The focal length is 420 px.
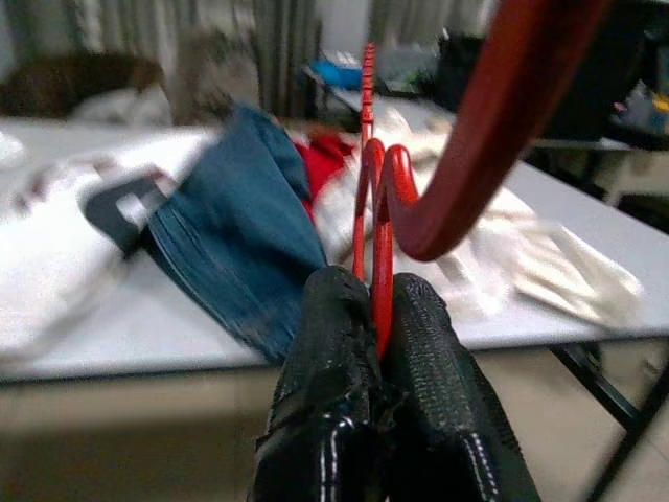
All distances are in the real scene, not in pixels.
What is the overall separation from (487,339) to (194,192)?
304 mm

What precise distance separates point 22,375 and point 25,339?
2.8cm

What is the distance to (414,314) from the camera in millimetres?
72

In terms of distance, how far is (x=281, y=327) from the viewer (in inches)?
12.24

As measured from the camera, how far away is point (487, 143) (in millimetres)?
44

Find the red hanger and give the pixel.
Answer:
[378,214]

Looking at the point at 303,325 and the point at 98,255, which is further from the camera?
the point at 98,255

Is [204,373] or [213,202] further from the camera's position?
[213,202]

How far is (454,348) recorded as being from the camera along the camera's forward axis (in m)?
0.07

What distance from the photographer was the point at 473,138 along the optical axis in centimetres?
4.5

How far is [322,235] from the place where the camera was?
36.5 cm

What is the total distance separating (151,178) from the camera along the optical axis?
1.317 ft

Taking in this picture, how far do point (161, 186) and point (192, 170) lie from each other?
4.5 cm

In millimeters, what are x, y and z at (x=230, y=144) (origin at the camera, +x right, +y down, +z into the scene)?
(-109, -112, 451)

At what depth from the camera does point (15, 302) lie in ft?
0.91

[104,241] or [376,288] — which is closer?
[376,288]

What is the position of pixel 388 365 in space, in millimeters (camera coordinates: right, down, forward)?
(9, 19, 68)

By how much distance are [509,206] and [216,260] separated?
33.6 cm
